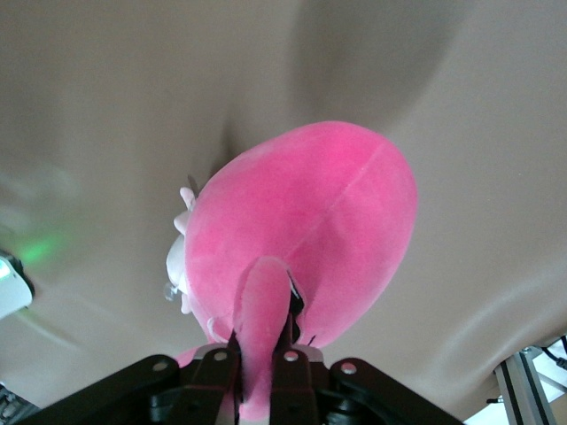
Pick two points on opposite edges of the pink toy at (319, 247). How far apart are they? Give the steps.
True size ~ 15.2 cm
Edges: (195, 317), (417, 193)
Apparent size = sqrt((417 - 195)**2 + (317 - 193)**2) = 254 px
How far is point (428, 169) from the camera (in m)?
0.420
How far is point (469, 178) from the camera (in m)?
0.409
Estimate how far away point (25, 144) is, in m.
0.617
